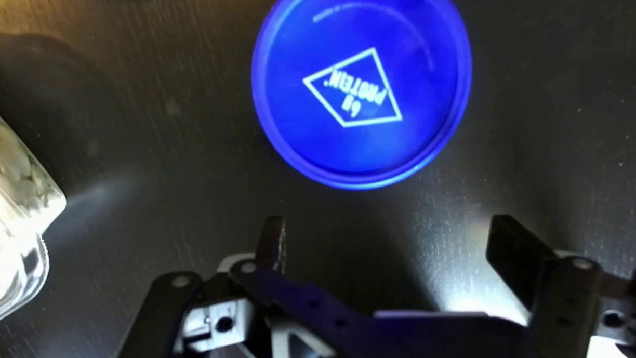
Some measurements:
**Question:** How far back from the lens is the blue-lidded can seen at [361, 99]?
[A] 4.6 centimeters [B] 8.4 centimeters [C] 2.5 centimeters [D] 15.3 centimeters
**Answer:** D

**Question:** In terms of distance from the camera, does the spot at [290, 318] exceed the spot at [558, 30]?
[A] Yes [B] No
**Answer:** B

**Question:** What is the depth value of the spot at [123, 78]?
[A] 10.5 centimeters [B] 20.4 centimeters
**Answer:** B

